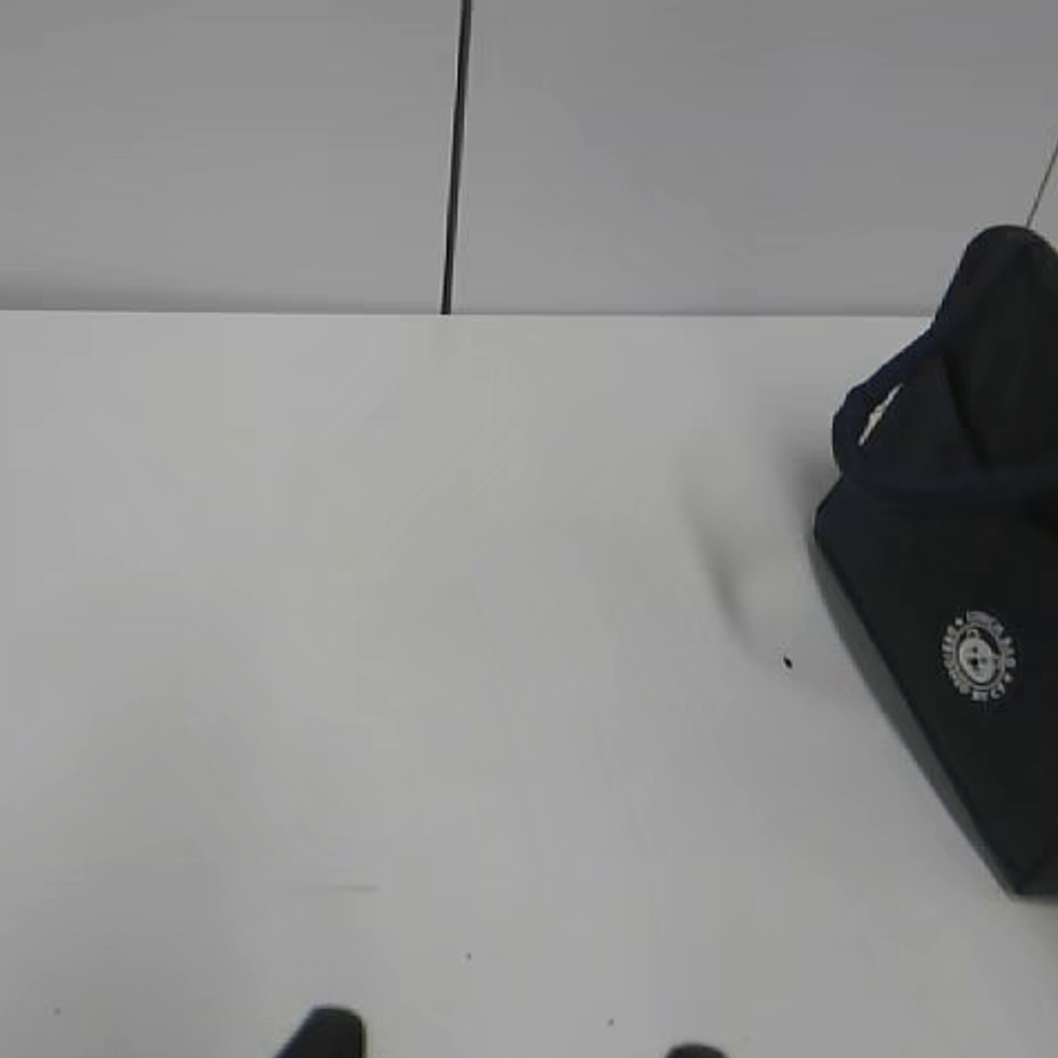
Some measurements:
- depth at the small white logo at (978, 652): 42 cm
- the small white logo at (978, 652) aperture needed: 3 cm
